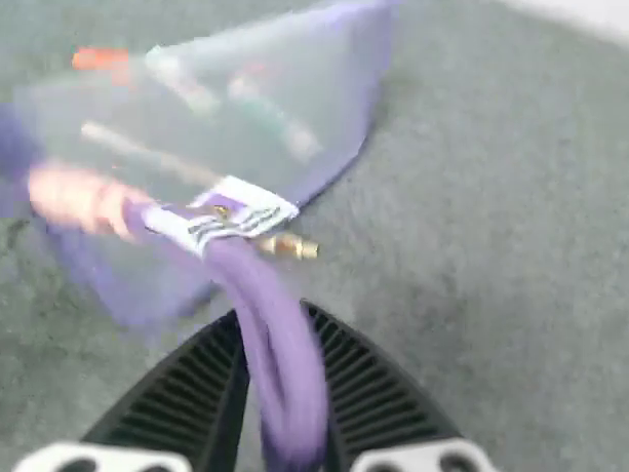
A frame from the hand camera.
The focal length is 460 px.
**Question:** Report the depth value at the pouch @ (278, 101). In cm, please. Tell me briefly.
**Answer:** 34.7 centimetres, roughly.

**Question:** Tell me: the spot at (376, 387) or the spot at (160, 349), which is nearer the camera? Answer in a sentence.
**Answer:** That would be the spot at (376, 387).

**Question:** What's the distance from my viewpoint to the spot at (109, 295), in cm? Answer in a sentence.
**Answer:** It's 28.5 centimetres away.

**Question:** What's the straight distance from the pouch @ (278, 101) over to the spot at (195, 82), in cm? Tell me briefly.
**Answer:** Looks like 6.2 centimetres.

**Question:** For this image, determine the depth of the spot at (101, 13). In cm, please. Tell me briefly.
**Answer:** 35.6 centimetres, roughly.

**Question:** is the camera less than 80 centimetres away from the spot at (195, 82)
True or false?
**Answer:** True.

